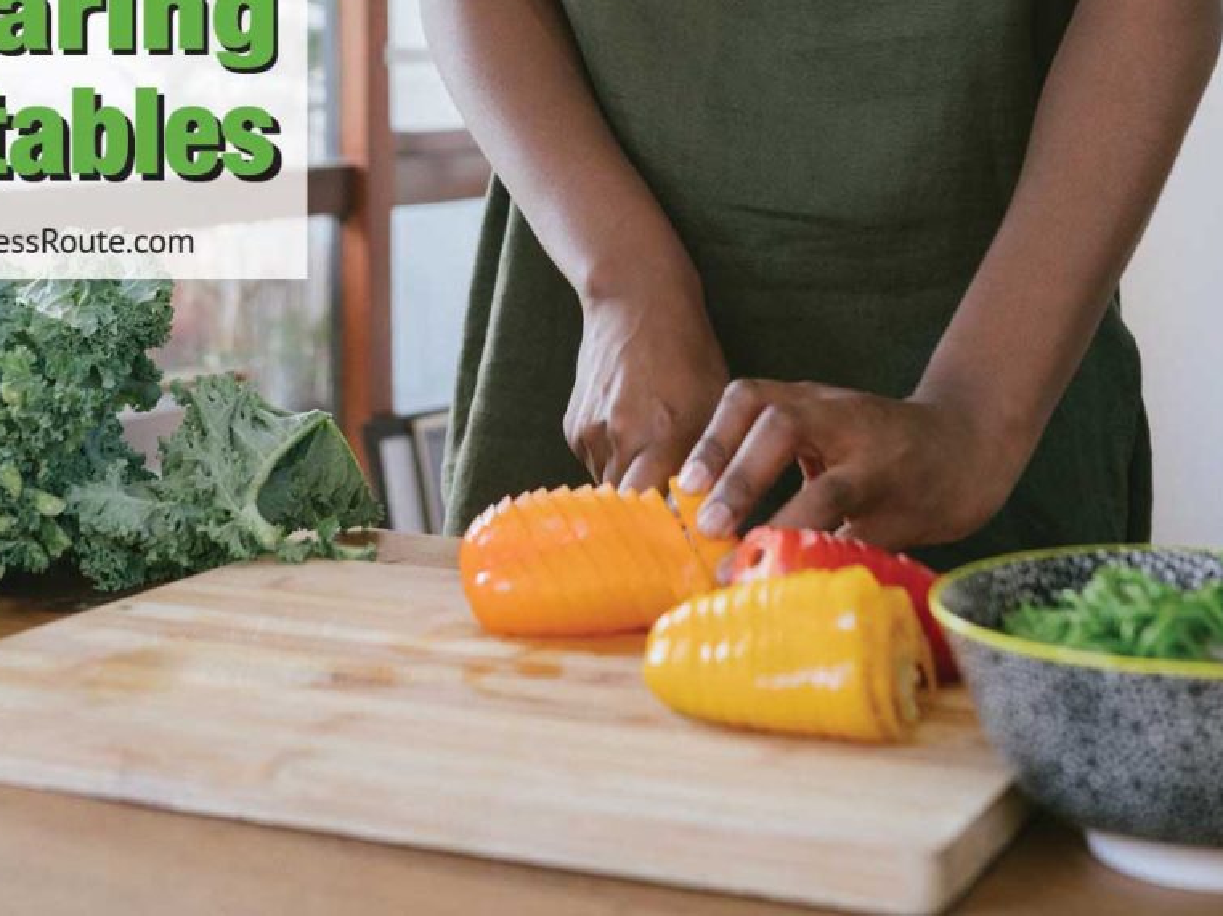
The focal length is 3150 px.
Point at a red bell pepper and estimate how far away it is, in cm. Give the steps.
Position in the image: (835, 557)
Endpoints: (748, 535), (947, 639)
Size in pixels = √((947 - 748)² + (639 - 535)²) = 225 px
Physical size ≈ 8.7 cm
Distance from the camera = focal length · physical size / size in pixels = 3150 · 8.7 / 225 = 121.8 cm
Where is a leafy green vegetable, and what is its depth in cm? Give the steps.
Position in the image: (223, 491)
Endpoints: (82, 533), (352, 454)
Size in pixels = √((352 - 82)² + (533 - 454)²) = 281 px
Physical size ≈ 12.9 cm
Distance from the camera = focal length · physical size / size in pixels = 3150 · 12.9 / 281 = 144.6 cm
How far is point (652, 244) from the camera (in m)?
1.50
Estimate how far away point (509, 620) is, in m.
1.26
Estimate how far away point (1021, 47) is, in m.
1.56
